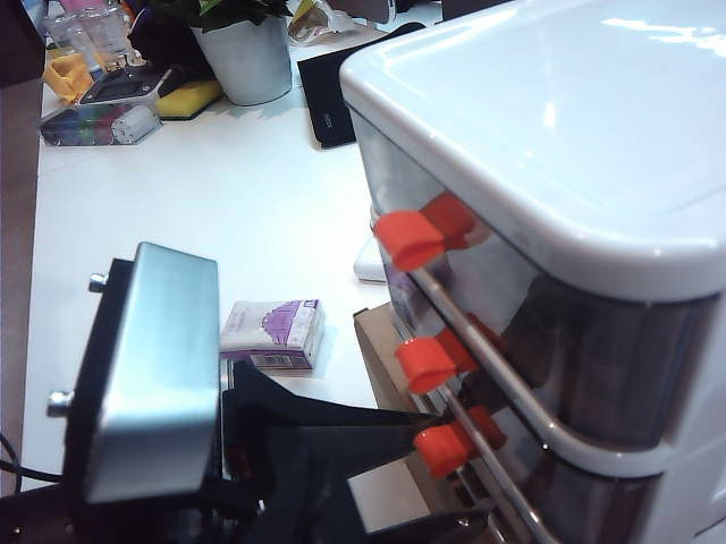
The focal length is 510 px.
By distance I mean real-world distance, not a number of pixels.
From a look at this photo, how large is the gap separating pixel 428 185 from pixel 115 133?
86.5 centimetres

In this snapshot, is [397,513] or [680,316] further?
[397,513]

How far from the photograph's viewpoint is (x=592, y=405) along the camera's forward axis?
0.327ft

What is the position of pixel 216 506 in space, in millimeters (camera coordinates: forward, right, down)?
(171, -51, 78)

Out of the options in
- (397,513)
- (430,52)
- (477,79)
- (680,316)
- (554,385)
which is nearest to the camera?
(680,316)

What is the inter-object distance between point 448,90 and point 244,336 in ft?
0.975

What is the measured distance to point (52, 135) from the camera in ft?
2.951

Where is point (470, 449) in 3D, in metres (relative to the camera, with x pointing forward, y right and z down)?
(0.187, 0.036, 0.065)

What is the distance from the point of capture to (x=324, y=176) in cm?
64.6

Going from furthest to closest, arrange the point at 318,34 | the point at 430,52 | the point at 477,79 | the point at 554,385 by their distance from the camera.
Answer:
the point at 318,34 → the point at 430,52 → the point at 477,79 → the point at 554,385

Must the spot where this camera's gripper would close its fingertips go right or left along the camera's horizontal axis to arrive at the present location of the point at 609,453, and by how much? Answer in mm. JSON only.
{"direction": "right", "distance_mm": 56}

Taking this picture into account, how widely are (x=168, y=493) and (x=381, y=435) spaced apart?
0.103 meters

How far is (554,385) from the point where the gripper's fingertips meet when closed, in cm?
5.0

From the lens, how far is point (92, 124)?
0.861 m

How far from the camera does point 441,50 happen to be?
0.157 metres

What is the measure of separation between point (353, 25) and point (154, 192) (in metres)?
0.675

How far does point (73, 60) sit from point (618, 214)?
1294 millimetres

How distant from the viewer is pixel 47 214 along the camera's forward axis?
70.5 cm

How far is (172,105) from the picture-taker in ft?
2.952

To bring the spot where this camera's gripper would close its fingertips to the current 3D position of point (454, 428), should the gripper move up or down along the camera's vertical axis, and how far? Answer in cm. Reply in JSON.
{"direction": "down", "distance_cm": 2.3}

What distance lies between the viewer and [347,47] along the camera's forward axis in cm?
104.9

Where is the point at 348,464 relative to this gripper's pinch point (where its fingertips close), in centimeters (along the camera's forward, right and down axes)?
(10.4, 0.1, 3.8)

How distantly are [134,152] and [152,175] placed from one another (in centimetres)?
11.4

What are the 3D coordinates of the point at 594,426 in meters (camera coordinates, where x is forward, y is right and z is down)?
(0.102, 0.044, 0.031)

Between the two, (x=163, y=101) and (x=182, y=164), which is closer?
(x=182, y=164)

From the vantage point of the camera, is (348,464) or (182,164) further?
(182,164)

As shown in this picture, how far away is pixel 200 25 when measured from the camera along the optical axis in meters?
0.770
